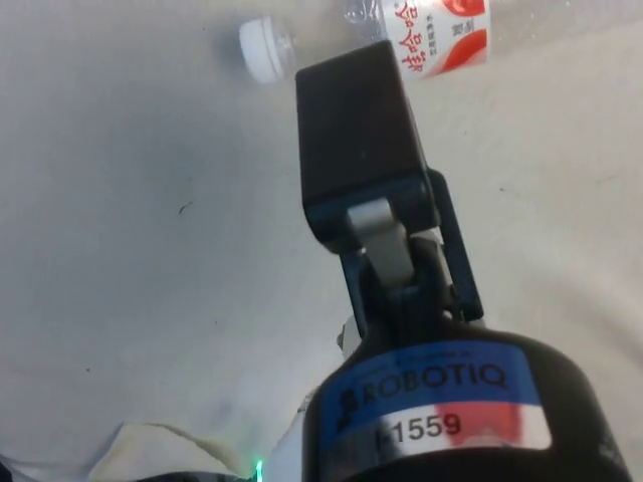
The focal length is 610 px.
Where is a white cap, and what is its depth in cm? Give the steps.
Position in the image: (266, 48)
Edge pixels: (243, 56), (277, 47)
Size in the image = √((277 − 243)² + (56 − 47)²) = 35 px
Actual size ≈ 1.8 cm
Depth = focal length × actual size / size in the image = 610 × 1.8 / 35 = 31.4 cm
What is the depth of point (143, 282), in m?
0.483
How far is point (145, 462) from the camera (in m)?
0.643
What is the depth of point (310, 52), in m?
0.361
